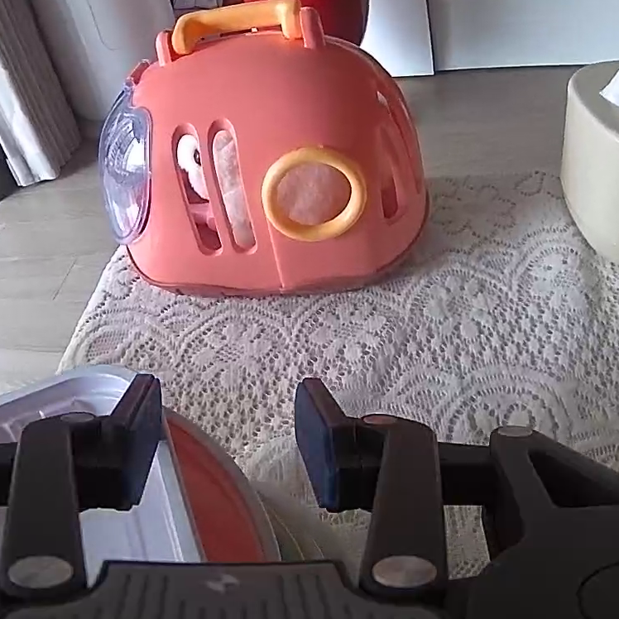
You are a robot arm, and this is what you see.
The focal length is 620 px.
Hey, how wide's the pink toy carrier? Answer in inches. approx. 7.9 in
